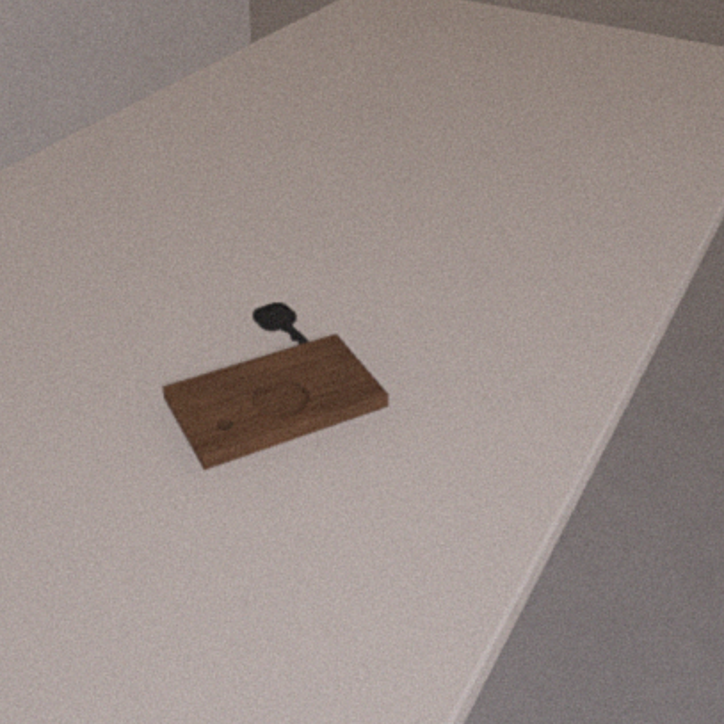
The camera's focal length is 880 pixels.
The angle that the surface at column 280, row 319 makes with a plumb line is 88 deg.
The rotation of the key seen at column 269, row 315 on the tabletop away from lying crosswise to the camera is 55 deg.
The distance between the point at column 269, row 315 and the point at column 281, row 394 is 0.08 meters.
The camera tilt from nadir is 51 deg.
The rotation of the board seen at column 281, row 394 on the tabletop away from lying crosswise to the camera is 29 deg.
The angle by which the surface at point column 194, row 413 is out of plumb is 90 deg.
